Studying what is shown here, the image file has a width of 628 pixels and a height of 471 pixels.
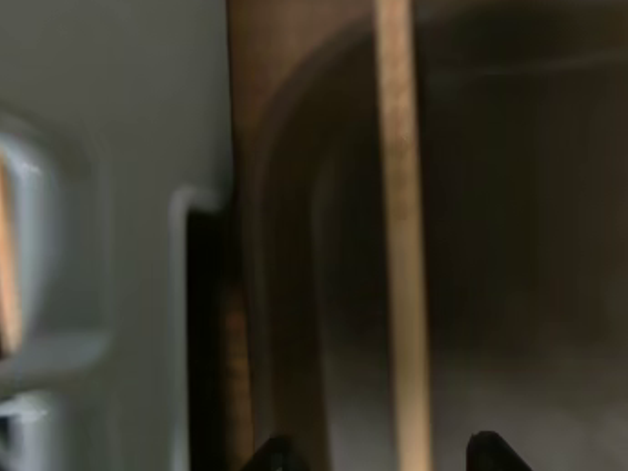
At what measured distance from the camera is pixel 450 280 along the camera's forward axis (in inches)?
5.69

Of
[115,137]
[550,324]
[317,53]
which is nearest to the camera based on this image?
[115,137]

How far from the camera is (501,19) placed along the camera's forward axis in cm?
14.9

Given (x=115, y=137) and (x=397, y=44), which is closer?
(x=115, y=137)

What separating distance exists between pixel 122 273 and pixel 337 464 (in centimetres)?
7.4

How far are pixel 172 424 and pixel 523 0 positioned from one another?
0.428 feet

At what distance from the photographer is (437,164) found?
148mm

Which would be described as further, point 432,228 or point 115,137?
point 432,228

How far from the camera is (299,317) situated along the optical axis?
151mm

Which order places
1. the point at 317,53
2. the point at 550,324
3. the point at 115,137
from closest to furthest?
the point at 115,137 → the point at 550,324 → the point at 317,53

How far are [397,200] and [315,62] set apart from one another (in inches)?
1.73

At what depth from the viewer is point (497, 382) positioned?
0.14 metres

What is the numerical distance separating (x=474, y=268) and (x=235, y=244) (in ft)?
0.20

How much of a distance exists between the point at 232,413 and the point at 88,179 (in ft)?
0.24

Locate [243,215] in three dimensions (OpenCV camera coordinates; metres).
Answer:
(-0.018, -0.005, 0.157)

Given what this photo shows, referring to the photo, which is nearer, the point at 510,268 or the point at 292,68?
the point at 510,268

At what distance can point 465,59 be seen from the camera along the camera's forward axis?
14.9 cm

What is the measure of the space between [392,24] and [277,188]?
53mm

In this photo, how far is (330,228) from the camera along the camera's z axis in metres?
0.15

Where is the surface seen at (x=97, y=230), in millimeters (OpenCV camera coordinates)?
(-36, -1, 104)

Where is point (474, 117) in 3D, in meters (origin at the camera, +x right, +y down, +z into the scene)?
(0.041, -0.030, 0.147)

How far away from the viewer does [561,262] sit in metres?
0.14

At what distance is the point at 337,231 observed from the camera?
0.15m
